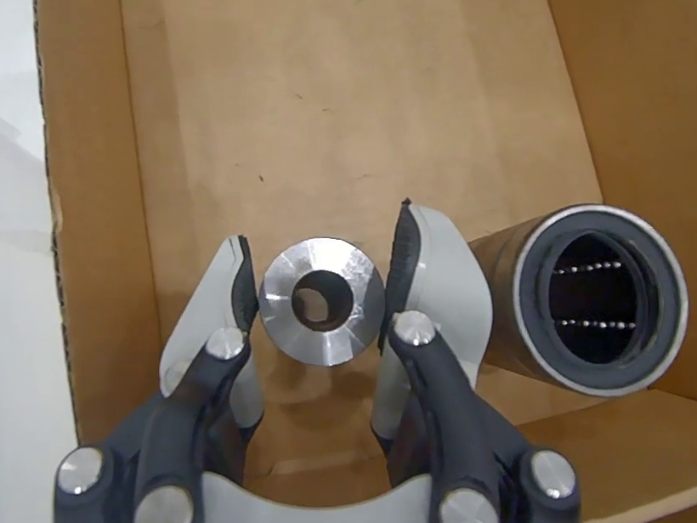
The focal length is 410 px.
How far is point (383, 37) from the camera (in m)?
0.186
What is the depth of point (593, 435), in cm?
14.6
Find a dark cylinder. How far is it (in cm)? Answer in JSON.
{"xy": [585, 284], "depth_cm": 12.5}
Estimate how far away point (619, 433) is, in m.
0.144
